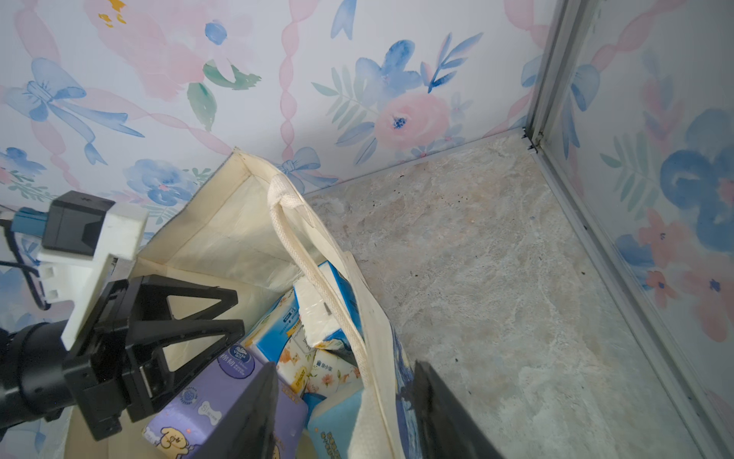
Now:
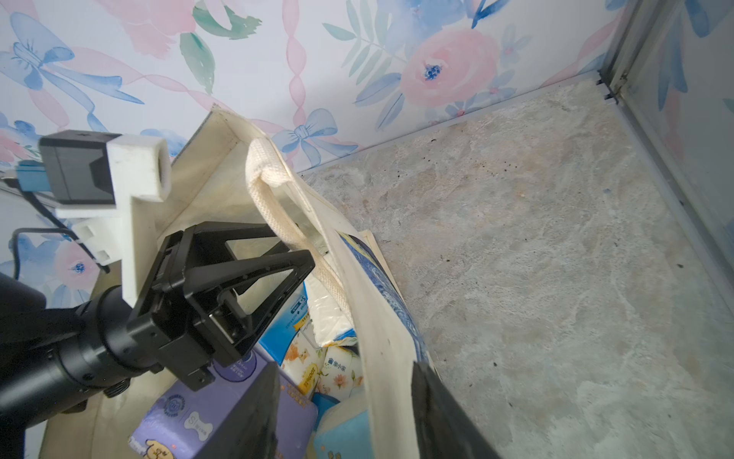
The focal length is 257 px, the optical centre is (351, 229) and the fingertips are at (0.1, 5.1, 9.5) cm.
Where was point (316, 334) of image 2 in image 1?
[307, 337]
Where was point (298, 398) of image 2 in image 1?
[291, 396]
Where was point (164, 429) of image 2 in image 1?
[180, 415]
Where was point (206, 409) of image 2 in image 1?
[214, 400]
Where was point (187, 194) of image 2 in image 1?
[205, 216]
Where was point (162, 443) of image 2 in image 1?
[177, 429]
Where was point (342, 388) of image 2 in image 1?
[329, 386]
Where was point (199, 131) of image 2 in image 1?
[221, 167]
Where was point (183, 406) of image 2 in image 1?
[196, 396]
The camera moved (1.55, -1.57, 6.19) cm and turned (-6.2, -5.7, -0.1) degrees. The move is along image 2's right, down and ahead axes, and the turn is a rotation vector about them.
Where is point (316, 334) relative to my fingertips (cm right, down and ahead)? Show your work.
Match in image 1: (307, 337)
Lens distortion: small
Corrected for the turn = (307, 337) rotated by (6.2, 5.7, 0.1) degrees = (334, 304)
Disparity in y = 304 - 334 = -30 px
Pixels from centre = 304 - 229 = 75 px
Depth = (focal length * move down - pixels from centre * move ahead) / disparity = (257 * (-1.57) - 75 * 6.19) / (-30) = (-403.49 - 464.25) / (-30) = -867.74 / (-30) = 28.9 cm
Right of the camera: about -3.9 cm
Down from the camera: about 11.0 cm
From the fingertips = (right, down, depth) - fingertips = (-3.9, 11.0, 28.9) - (0.1, 5.1, 9.5) = (-4.0, 5.9, 19.4) cm
Between the fingers? no
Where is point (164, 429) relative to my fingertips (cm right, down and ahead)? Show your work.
Match in image 1: (180, 415)
Lens distortion: small
Corrected for the turn = (180, 415) rotated by (6.2, 5.7, 0.1) degrees = (224, 367)
Disparity in y = 367 - 429 = -62 px
Pixels from centre = 367 - 229 = 138 px
Depth = (focal length * move down - pixels from centre * move ahead) / disparity = (257 * (-1.57) - 138 * 6.19) / (-62) = (-403.49 - 854.22) / (-62) = -1257.71 / (-62) = 20.3 cm
Right of the camera: about -14.7 cm
Down from the camera: about 14.8 cm
From the fingertips = (right, down, depth) - fingertips = (-14.7, 14.8, 20.3) - (0.1, 5.1, 9.5) = (-14.8, 9.7, 10.8) cm
Between the fingers? no
